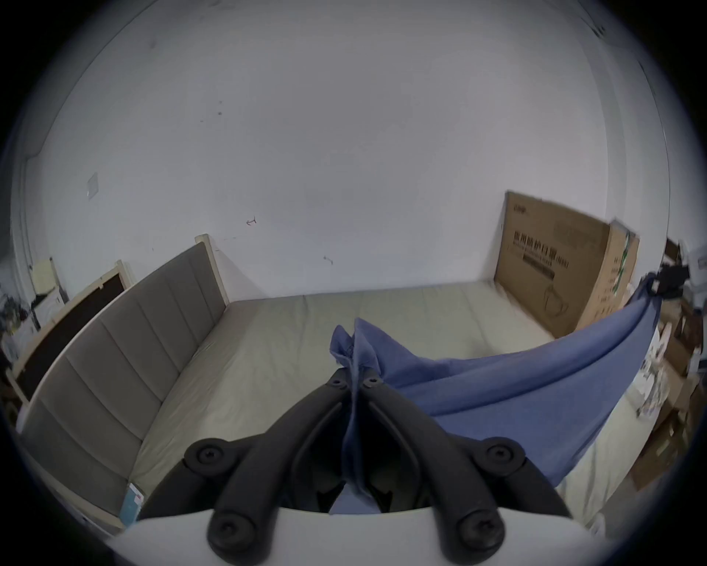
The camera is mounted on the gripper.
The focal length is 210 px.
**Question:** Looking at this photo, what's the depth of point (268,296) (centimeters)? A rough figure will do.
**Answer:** Around 102 centimeters.

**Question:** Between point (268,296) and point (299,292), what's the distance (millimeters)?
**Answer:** Around 171 millimeters.

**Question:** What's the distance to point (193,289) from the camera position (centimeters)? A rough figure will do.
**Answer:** Around 71 centimeters.

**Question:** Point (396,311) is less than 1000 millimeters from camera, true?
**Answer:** Yes.

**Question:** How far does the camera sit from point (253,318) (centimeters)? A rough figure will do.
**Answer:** Around 86 centimeters.

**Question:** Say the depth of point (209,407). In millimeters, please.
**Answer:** Around 454 millimeters.

